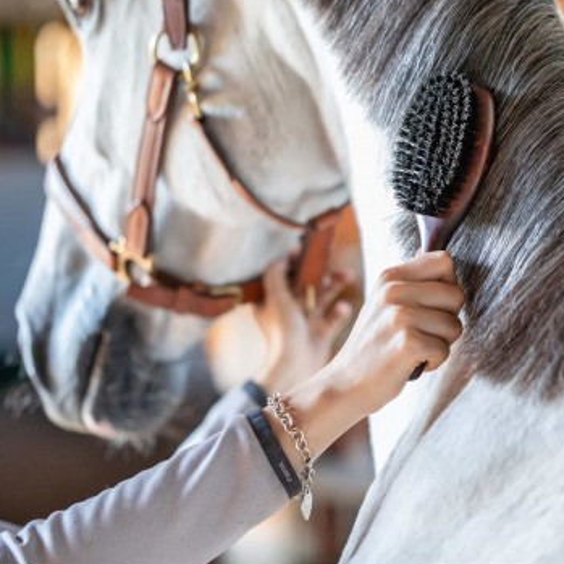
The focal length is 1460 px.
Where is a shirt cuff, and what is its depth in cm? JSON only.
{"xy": [275, 453], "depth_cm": 102.1}
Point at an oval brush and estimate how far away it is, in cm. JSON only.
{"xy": [443, 159], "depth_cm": 100.1}
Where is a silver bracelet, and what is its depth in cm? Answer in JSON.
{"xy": [301, 450], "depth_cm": 102.5}
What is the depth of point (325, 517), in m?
1.22
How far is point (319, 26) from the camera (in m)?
1.14
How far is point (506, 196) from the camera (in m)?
0.99
